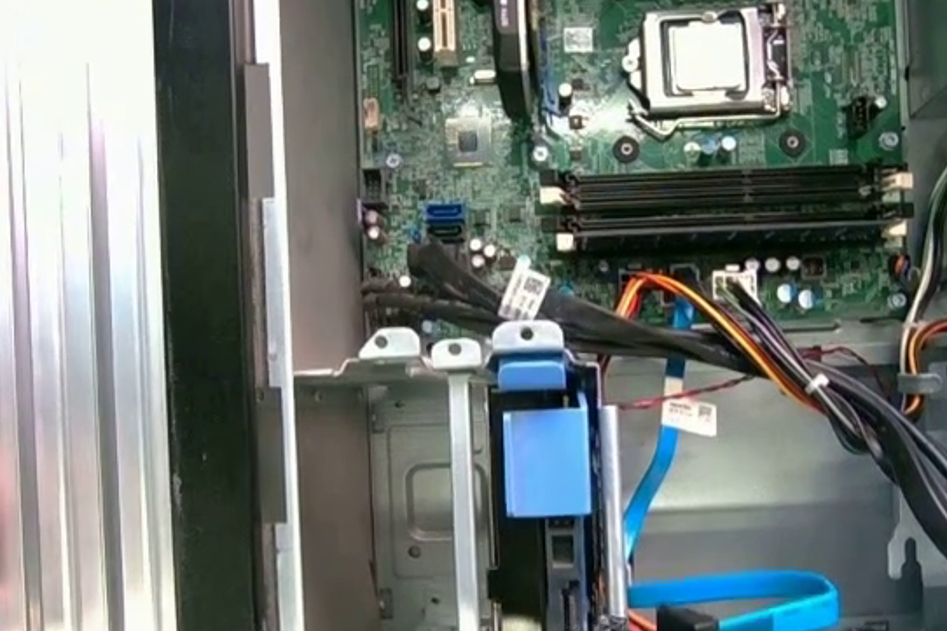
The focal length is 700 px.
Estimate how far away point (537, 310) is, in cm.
24.1
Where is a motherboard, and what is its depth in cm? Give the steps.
Position in the image: (605, 123)
Edge pixels: (362, 145), (902, 145)
Span in the image = 902 - 362 = 540 px
Physical span ≈ 24.1 cm
Distance = focal length * physical span / span in the image = 700 * 24.1 / 540 = 31.2 cm
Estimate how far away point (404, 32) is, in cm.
30.3
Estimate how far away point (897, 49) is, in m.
0.309
